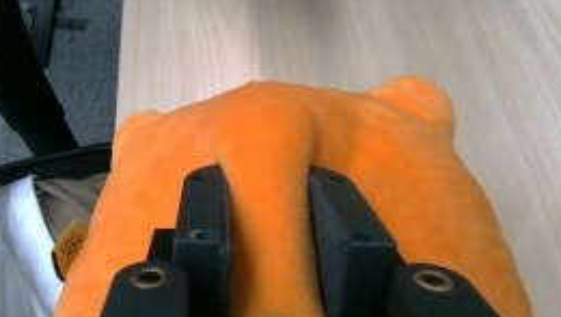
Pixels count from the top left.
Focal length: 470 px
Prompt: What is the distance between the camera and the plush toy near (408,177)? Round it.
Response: 11 centimeters

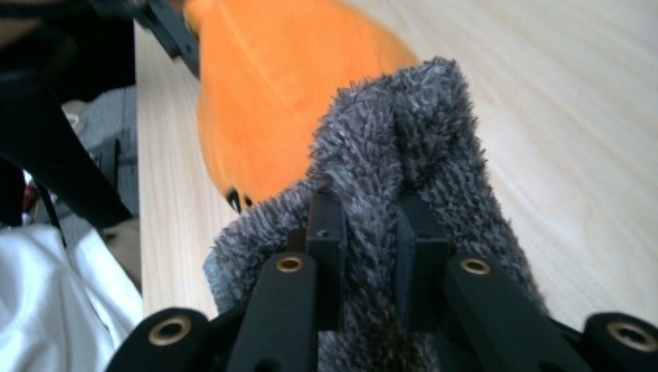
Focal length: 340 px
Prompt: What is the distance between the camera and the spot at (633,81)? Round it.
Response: 22 centimeters

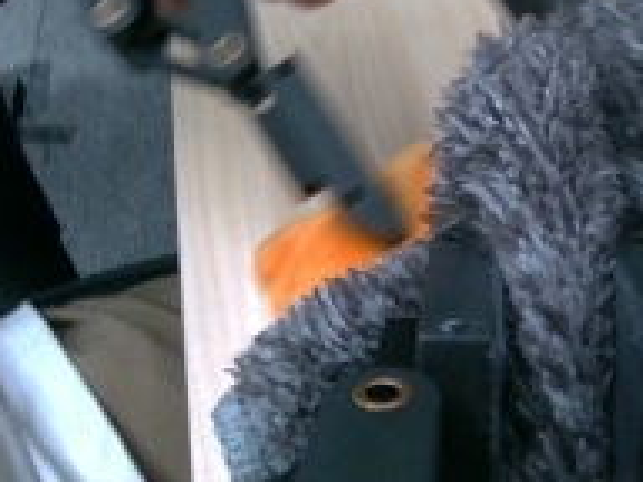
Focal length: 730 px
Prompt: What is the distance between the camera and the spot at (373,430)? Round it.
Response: 6 centimeters

